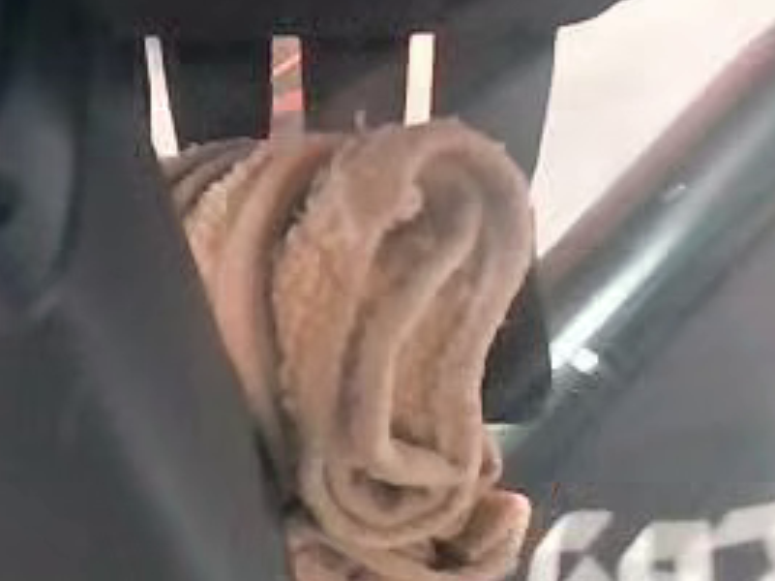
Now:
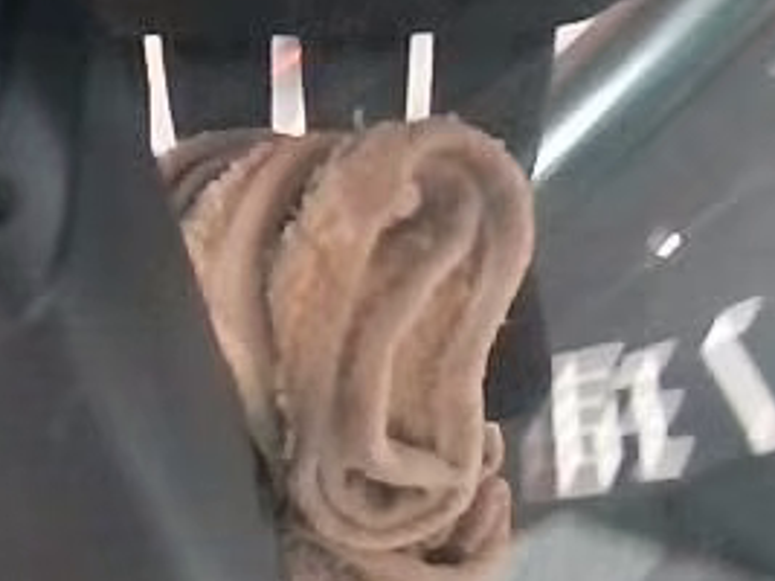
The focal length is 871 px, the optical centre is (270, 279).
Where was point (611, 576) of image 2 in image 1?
out of view
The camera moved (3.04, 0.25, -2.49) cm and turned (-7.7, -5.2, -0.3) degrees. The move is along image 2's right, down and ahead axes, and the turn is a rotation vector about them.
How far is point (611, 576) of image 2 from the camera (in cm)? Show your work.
In image 1: out of view, so can't triangulate
Estimated depth ≈ 44.0 cm
